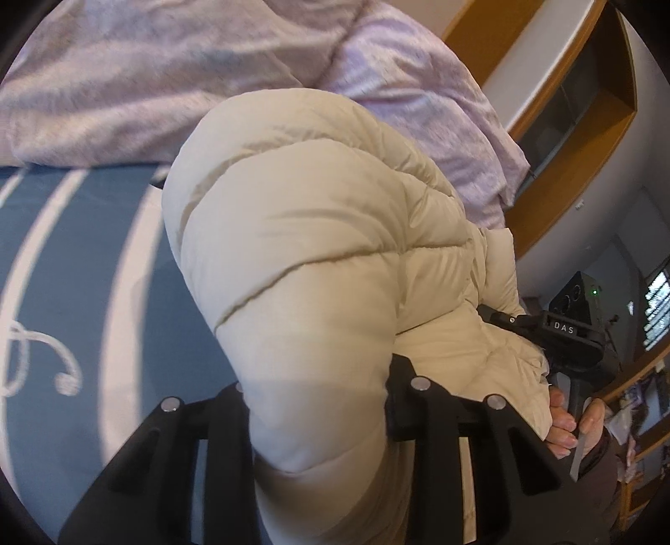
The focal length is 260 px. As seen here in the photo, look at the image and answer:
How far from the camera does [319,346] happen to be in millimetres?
67

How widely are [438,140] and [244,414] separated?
16.42 inches

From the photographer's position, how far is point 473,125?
13.42 inches

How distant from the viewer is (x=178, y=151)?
246 millimetres

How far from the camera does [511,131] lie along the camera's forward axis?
1.756 feet

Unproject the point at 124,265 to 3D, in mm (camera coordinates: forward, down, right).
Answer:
(162, -8, -173)

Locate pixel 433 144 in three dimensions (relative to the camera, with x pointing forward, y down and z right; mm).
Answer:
(343, -203, 155)

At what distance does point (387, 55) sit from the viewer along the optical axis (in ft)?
0.84

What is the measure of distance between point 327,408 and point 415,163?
0.15m

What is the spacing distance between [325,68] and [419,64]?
0.14 m

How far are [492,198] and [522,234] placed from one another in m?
1.28

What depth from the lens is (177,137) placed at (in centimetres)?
22.8

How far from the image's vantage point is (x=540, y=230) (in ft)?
3.92

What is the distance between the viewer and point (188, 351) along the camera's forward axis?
0.15 meters

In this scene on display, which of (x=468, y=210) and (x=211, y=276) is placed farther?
(x=468, y=210)

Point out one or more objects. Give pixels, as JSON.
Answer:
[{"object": "dark brownish sleeve", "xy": [603, 461]}]

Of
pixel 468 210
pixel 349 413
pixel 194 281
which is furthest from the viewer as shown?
pixel 468 210

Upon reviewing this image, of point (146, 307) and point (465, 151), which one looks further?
point (465, 151)
